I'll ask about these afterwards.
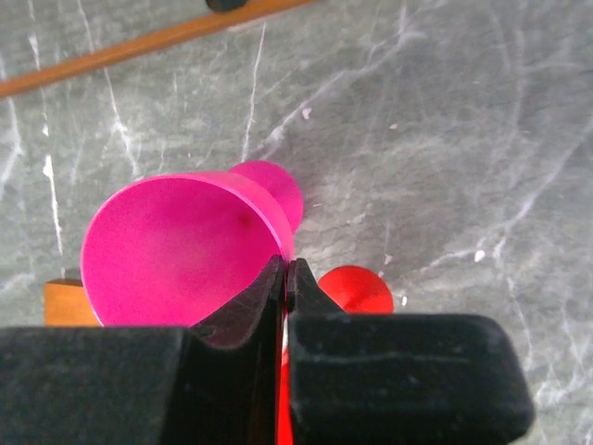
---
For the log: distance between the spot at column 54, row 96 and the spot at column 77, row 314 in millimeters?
212 millimeters

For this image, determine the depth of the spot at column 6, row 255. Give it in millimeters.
373 millimeters

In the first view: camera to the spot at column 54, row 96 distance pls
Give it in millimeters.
349 millimeters

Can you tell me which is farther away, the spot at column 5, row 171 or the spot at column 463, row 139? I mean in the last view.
the spot at column 5, row 171

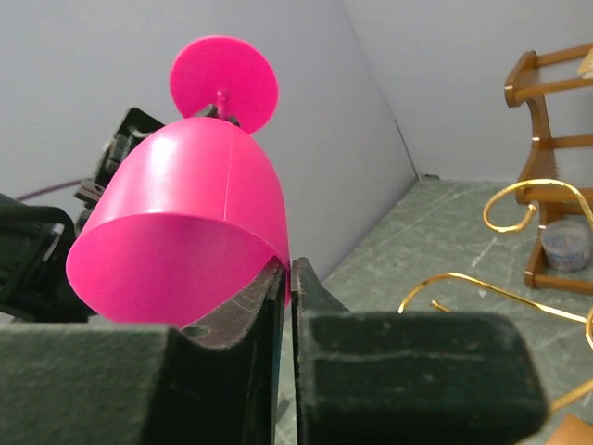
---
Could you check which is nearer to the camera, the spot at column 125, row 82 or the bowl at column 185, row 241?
the bowl at column 185, row 241

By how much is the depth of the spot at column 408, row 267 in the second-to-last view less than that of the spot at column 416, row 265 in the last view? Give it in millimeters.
405 millimeters

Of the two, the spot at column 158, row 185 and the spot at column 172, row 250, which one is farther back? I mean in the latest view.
the spot at column 172, row 250

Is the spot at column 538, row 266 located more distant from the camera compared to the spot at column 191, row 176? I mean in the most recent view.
yes

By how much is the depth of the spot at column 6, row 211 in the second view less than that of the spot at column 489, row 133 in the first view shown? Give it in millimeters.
44 millimeters

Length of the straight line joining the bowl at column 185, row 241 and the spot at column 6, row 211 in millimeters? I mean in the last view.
202 millimeters

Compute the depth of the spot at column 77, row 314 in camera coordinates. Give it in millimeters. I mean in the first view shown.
346 millimeters

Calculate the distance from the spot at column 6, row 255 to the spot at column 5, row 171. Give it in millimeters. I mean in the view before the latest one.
86 millimeters

